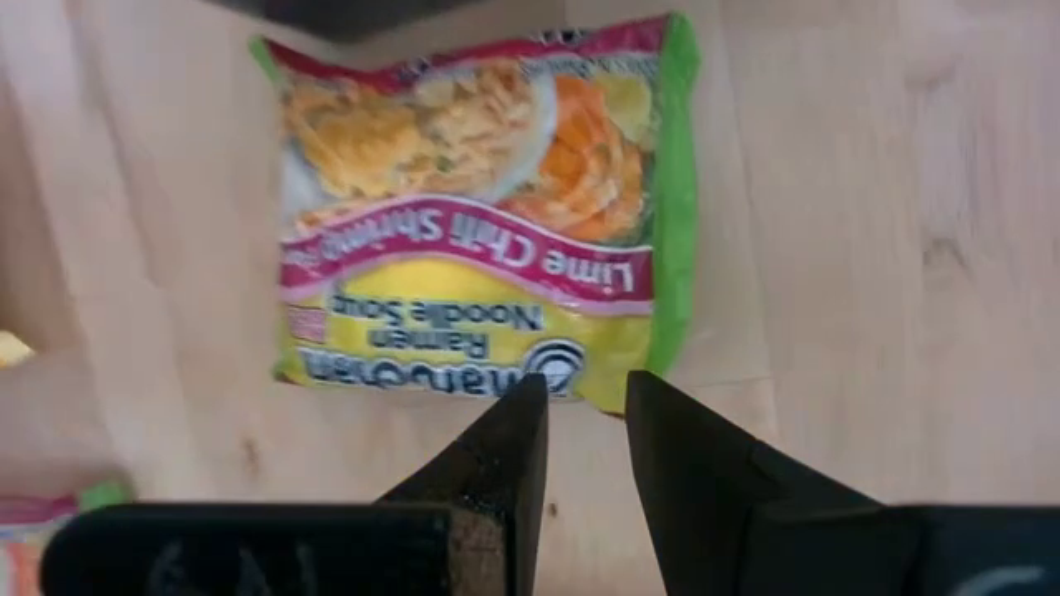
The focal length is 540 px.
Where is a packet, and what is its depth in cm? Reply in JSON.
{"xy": [487, 242], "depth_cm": 15.4}
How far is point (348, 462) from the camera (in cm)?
21.5
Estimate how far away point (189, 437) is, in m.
0.23
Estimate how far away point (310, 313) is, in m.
0.17
